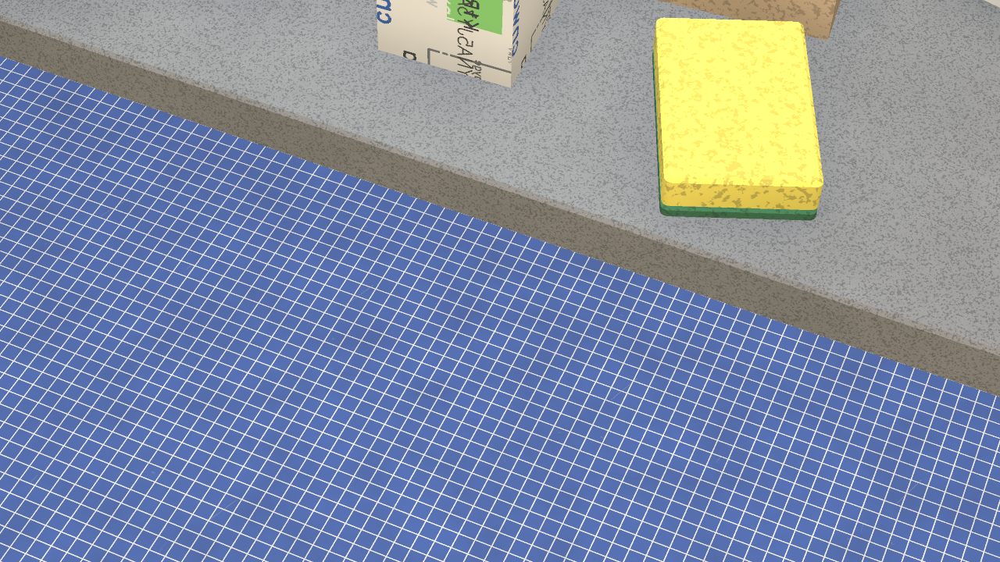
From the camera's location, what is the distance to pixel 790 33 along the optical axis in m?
0.89

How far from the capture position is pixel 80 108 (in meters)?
2.13

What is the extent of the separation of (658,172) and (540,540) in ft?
3.14

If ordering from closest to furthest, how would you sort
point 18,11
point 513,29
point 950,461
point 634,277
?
point 513,29, point 18,11, point 950,461, point 634,277

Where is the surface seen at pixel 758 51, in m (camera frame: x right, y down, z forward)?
(0.123, -0.109, 0.879)

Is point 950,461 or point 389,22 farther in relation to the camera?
point 950,461

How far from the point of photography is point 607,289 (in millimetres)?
1972

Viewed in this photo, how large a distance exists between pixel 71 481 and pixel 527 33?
1.05 meters

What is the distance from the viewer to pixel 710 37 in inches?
34.84

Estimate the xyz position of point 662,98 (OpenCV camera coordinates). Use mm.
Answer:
(75, -85, 858)

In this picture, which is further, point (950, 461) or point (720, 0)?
point (950, 461)

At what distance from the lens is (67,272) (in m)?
1.97

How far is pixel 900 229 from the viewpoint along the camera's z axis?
0.84m

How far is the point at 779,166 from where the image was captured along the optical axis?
0.83 metres

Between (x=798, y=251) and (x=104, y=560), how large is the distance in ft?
3.54

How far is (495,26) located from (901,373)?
1139mm

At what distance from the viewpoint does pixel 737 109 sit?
853mm

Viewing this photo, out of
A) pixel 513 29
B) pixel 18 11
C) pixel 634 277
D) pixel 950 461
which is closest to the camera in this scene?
pixel 513 29

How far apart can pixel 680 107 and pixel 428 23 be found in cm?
12.9

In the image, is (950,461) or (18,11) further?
(950,461)

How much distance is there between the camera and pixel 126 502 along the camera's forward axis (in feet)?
5.85

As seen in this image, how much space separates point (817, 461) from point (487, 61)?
103.9 cm

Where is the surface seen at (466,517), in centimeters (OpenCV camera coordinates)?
(-3.3, 22.8, 178.1)
